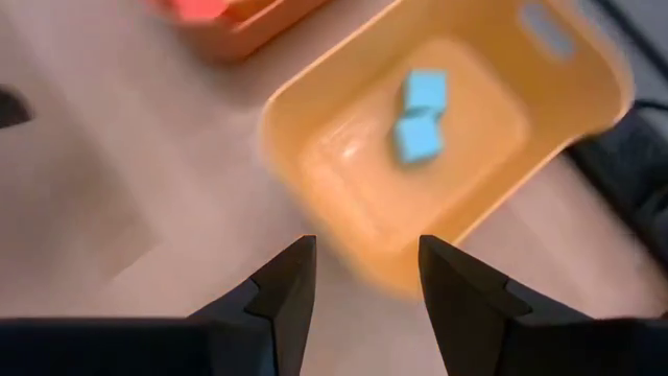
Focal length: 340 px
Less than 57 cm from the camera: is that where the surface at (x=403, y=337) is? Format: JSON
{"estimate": true}
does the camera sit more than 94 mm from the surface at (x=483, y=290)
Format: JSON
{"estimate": false}
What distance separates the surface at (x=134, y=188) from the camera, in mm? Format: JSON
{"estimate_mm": 258}
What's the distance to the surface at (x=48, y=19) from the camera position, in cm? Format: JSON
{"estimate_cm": 27.3}
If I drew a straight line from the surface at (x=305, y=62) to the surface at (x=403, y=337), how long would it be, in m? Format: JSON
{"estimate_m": 0.231}
